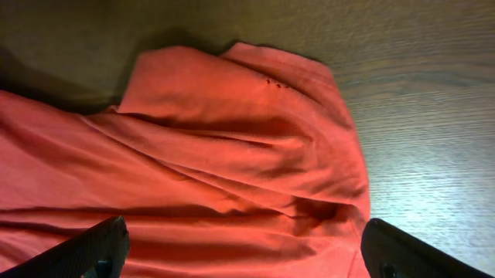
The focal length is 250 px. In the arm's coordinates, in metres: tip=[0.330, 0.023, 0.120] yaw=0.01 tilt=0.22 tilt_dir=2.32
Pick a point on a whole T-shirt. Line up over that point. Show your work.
Whole T-shirt: pixel (220, 158)
Going straight down, the gripper lands at: (268, 140)
Error right in the picture ≈ -0.042 m
Error up in the picture ≈ -0.020 m
Picture right, in the arm's axes = (cos(yaw), sin(yaw)) = (cos(0.01), sin(0.01)) = (1.000, 0.010)
Picture up, in the arm's axes = (-sin(yaw), cos(yaw)) = (-0.010, 1.000)
Move = error right × picture right + error up × picture up = -0.042 × (1.000, 0.010) + (-0.020) × (-0.010, 1.000) = (-0.042, -0.020) m
Target = tip + move = (0.330, 0.023) + (-0.042, -0.020) = (0.288, 0.003) m
Length of the move = √((-0.042)² + (-0.020)²) = 0.047 m
Lined up before moving (within 0.02 m)? 0.047 ≥ 0.02, so no
